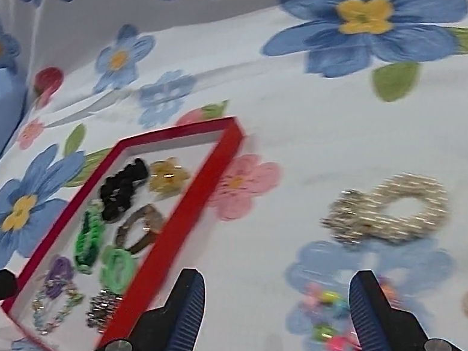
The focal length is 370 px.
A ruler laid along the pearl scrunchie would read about 9.2 centimeters.
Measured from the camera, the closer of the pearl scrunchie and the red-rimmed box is the pearl scrunchie.
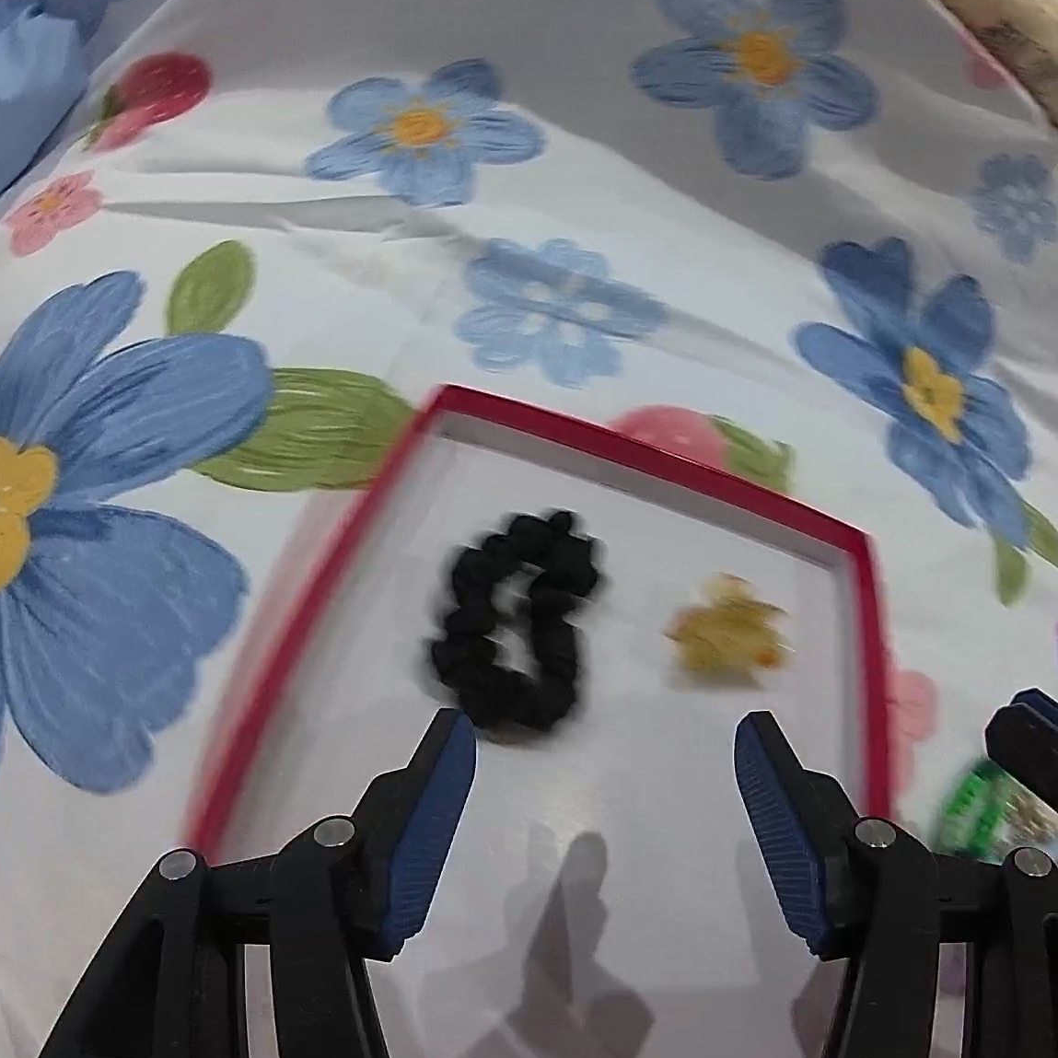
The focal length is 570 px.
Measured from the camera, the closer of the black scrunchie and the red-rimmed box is the black scrunchie.
